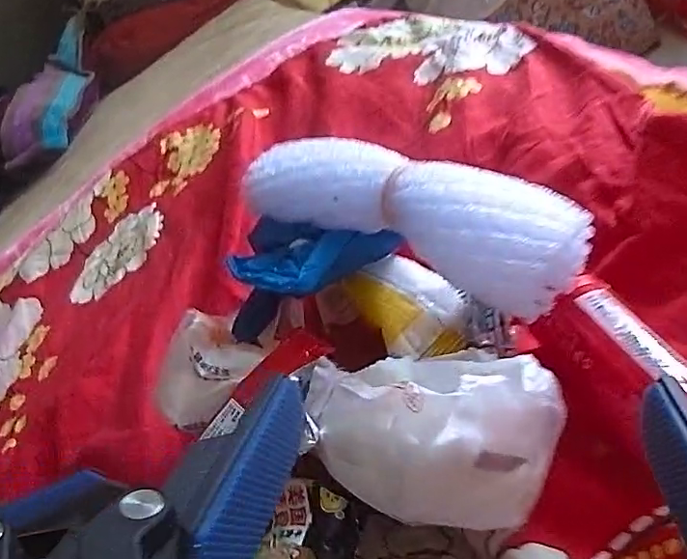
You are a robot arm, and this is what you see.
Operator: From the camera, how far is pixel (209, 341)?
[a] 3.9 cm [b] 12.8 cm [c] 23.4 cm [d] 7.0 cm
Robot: c
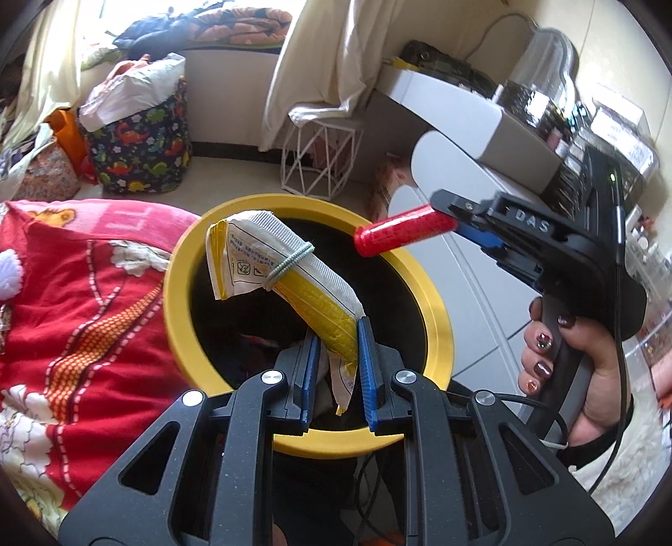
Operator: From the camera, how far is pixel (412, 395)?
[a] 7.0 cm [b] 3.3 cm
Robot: a
